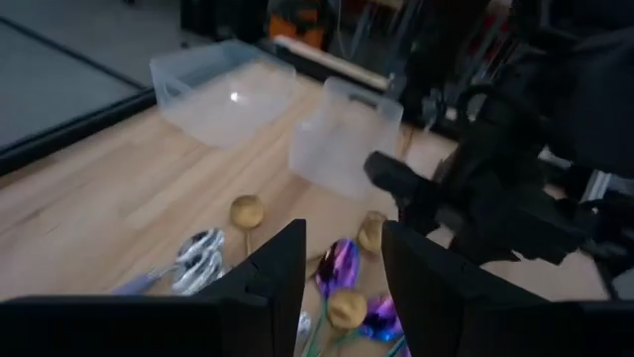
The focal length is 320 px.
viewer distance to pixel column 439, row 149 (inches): 26
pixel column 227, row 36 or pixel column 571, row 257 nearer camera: pixel column 571, row 257
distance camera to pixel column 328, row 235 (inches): 16
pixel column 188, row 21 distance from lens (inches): 115
